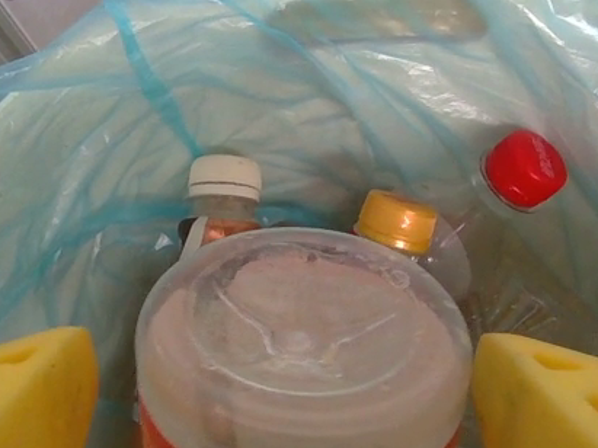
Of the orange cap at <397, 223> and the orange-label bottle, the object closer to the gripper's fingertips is the orange-label bottle.
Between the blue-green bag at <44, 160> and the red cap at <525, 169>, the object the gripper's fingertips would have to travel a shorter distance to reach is the blue-green bag.
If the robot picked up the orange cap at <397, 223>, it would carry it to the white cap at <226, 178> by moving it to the left in the frame.
